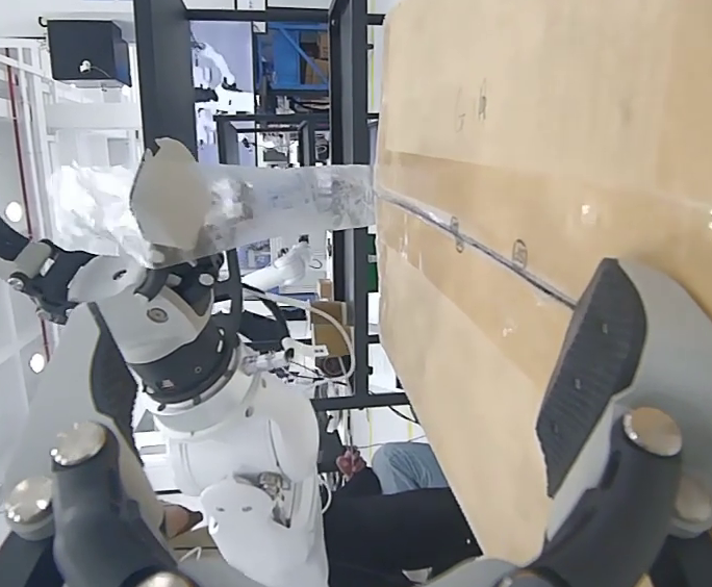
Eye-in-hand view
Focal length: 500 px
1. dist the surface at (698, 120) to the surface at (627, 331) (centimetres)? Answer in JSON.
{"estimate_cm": 4.2}
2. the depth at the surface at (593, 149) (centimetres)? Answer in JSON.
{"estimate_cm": 11.8}
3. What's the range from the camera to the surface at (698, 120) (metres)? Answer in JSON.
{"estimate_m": 0.087}
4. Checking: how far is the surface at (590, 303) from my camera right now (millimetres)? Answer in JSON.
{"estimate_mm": 95}
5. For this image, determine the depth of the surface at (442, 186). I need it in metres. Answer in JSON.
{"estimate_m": 0.225}
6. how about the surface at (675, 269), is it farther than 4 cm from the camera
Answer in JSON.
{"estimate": true}
